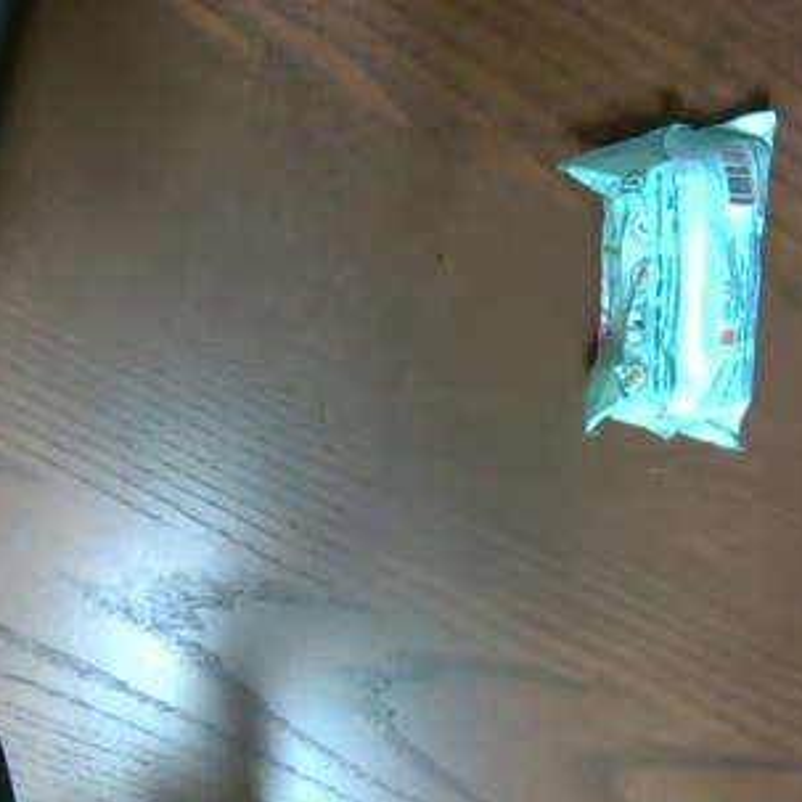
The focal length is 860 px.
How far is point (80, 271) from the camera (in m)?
0.324
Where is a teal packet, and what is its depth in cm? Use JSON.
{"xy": [681, 181], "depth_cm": 29.9}
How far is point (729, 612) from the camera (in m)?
0.376
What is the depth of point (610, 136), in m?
0.328
